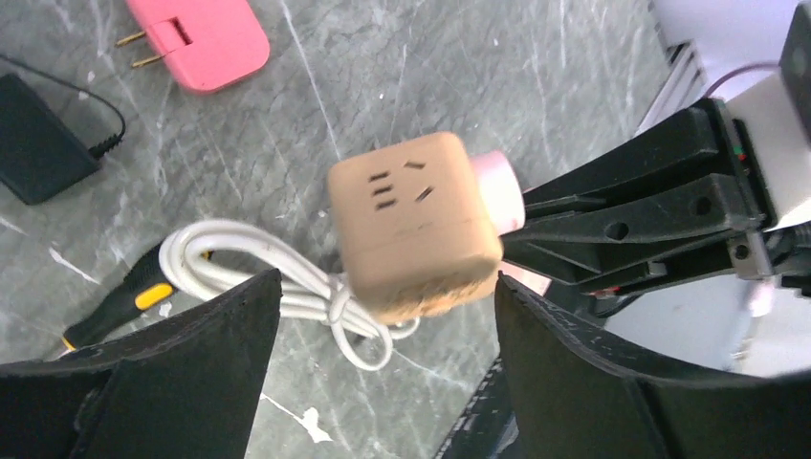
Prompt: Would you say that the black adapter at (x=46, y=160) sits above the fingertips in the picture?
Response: Yes.

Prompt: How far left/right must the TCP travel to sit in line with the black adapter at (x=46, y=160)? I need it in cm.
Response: Left by 15.6 cm.

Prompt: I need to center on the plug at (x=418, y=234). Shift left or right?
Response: Right.

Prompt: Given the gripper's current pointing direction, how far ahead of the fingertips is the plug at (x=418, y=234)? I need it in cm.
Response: 1.0 cm.

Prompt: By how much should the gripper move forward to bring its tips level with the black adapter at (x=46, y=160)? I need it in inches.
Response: 2.3 in.

